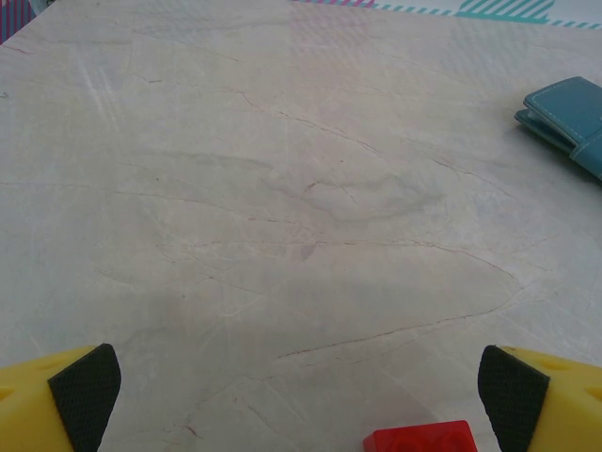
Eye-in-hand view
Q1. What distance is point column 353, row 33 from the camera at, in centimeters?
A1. 31.8 centimeters.

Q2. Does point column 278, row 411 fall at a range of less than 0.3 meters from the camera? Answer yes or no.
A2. Yes.

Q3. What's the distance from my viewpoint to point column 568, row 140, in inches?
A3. 8.4 inches.

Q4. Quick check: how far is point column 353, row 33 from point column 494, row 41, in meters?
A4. 0.123 meters.

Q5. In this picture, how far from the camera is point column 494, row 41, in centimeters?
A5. 31.8 centimeters.

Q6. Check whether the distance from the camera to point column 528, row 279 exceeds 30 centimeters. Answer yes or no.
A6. No.

